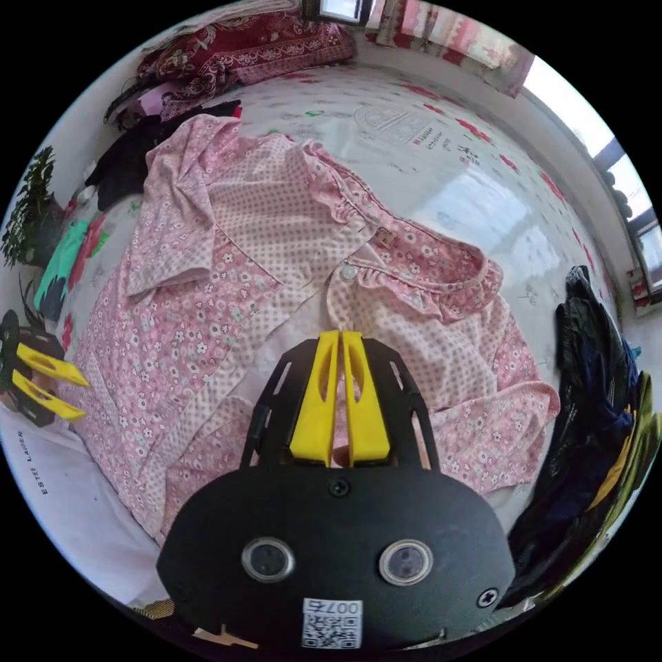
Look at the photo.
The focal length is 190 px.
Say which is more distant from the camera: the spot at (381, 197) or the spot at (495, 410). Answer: spot at (381, 197)
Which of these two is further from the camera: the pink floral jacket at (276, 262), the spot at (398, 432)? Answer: pink floral jacket at (276, 262)
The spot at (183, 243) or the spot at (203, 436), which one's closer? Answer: spot at (203, 436)
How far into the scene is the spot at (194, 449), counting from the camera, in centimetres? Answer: 14
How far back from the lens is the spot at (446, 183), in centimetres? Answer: 23
